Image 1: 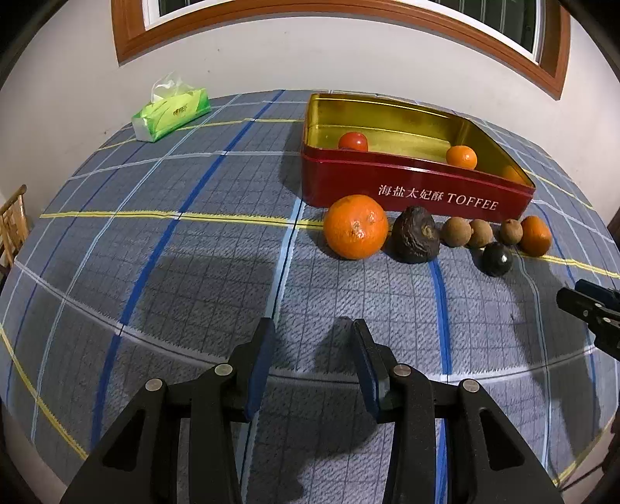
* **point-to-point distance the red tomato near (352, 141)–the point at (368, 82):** 493 millimeters
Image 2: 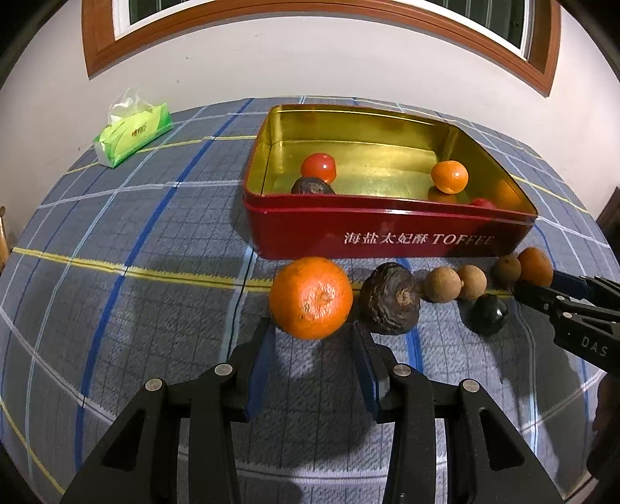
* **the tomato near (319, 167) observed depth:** 184 millimeters
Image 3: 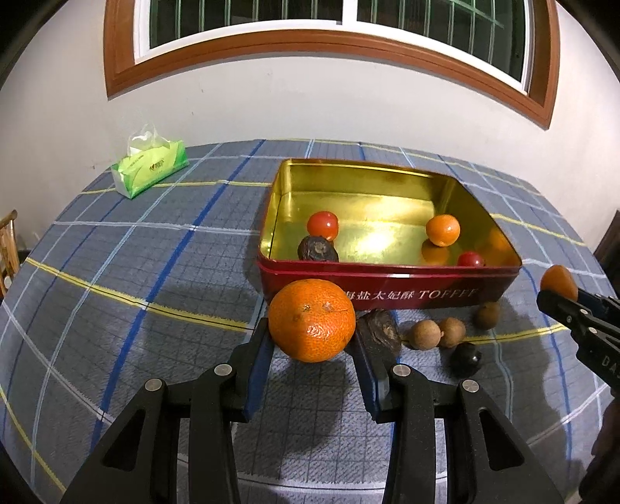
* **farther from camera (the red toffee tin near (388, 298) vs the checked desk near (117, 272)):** the checked desk
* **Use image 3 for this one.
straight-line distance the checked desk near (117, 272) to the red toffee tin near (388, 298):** 273 millimeters
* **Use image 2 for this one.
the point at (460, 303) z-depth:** 137 millimeters
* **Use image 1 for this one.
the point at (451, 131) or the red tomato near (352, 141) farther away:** the point at (451, 131)
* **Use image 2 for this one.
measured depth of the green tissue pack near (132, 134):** 254 millimeters
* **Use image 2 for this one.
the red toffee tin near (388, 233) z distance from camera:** 139 millimeters
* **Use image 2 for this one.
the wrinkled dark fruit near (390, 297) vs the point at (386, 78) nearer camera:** the wrinkled dark fruit near (390, 297)
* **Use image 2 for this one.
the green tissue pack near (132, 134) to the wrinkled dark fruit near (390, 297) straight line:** 411 millimeters
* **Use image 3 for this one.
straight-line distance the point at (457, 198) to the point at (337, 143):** 297 millimeters
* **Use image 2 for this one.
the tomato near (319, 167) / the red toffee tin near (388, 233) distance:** 85 millimeters
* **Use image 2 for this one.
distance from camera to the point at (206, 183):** 211 millimeters
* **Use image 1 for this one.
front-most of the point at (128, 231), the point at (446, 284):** the point at (446, 284)
